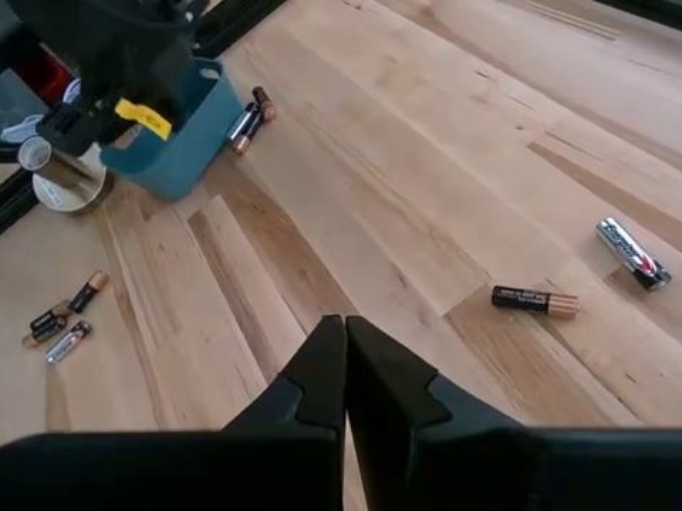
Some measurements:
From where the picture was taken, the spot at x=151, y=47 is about 32.0 cm away.
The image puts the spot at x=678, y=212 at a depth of 30.2 cm.
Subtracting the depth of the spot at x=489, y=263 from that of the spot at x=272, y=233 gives 8.5 cm.
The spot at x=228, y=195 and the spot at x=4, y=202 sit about 37.2 cm from each other.
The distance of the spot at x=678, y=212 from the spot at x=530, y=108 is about 13.3 cm.
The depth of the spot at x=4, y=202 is 59.5 cm.
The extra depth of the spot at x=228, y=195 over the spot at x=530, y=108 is 8.1 cm.
